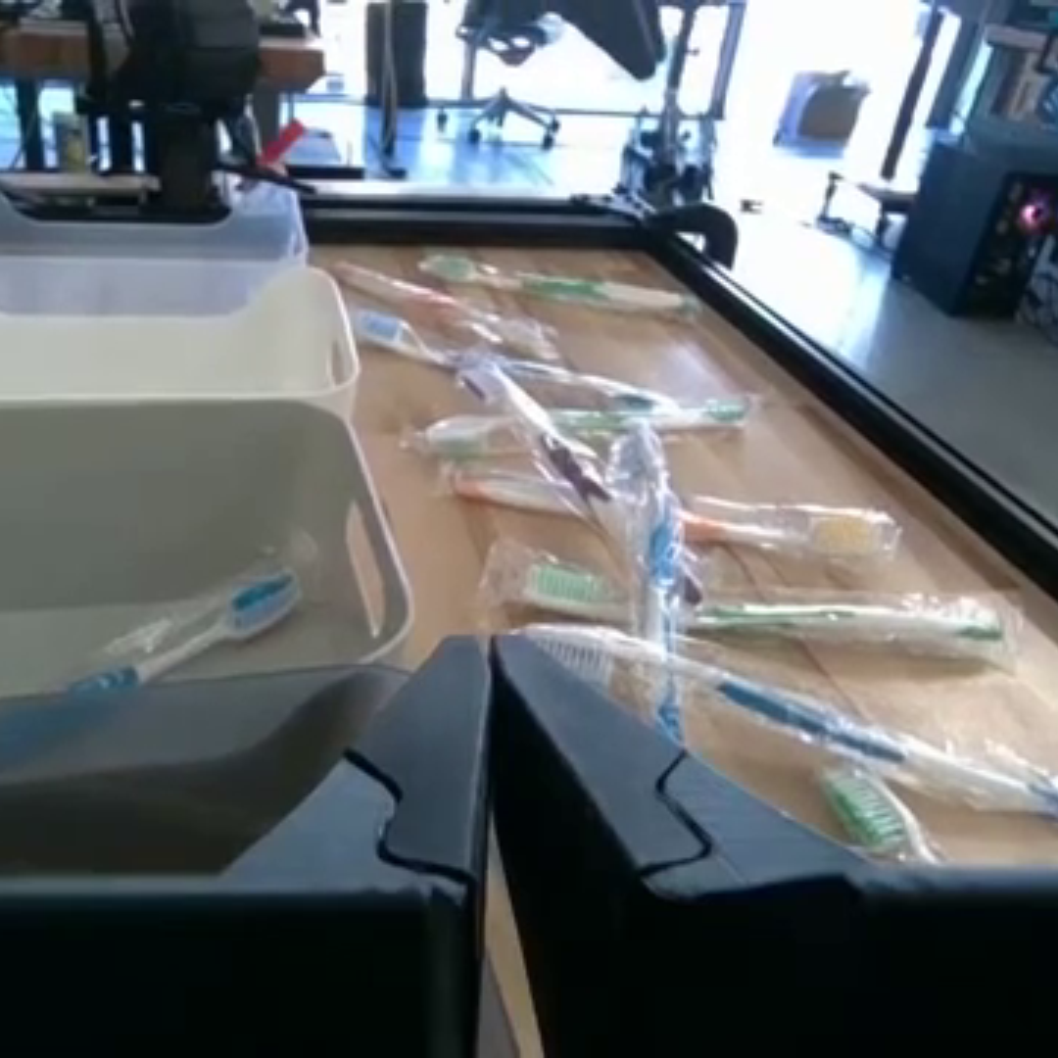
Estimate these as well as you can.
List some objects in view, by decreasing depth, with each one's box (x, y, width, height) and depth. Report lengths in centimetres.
- wrapped toothbrush: [420, 256, 277, 58], 69.5 cm
- wrapped toothbrush: [332, 262, 226, 99], 58.7 cm
- wrapped toothbrush: [350, 309, 399, 108], 58.1 cm
- wrapped toothbrush: [411, 403, 338, 58], 46.4 cm
- wrapped toothbrush: [458, 359, 180, 199], 43.9 cm
- wrapped toothbrush: [685, 497, 217, 64], 41.6 cm
- wrapped toothbrush: [608, 423, 77, 321], 41.5 cm
- wrapped toothbrush: [479, 541, 544, 126], 36.7 cm
- wrapped toothbrush: [56, 558, 250, 136], 33.9 cm
- wrapped toothbrush: [820, 764, 123, 100], 28.6 cm

